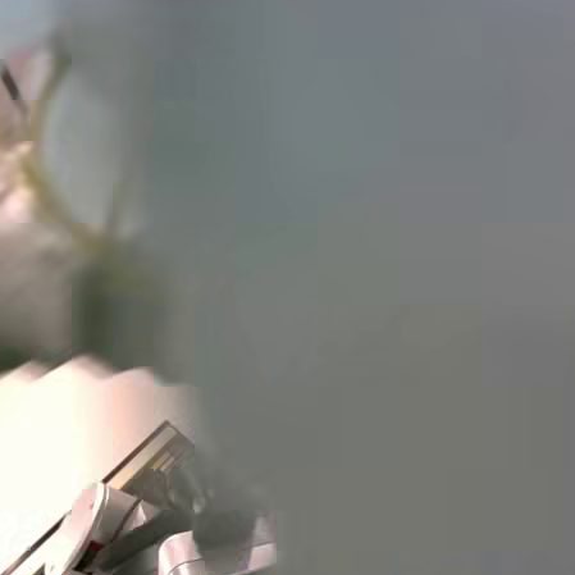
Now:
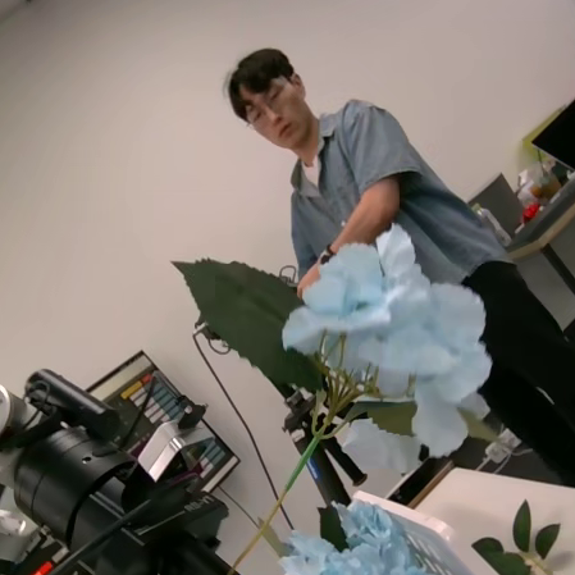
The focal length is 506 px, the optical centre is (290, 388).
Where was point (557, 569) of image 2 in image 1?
out of view
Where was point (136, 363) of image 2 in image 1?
[162, 433]
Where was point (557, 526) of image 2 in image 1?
out of view
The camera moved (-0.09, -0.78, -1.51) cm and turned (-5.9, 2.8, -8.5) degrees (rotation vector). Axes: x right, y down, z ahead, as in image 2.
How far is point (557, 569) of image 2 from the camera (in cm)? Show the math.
Same point in image 1: out of view, so can't triangulate
Estimated depth ≈ 53.0 cm
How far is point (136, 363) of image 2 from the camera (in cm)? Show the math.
Same point in image 1: (162, 433)
Lens distortion: small
Without the rotation = (162, 433) rotated by (5.9, -2.8, 8.5) degrees = (134, 360)
Shift in y = 360 − 363 = -3 px, too small to triangulate
Estimated depth ≈ 208.8 cm
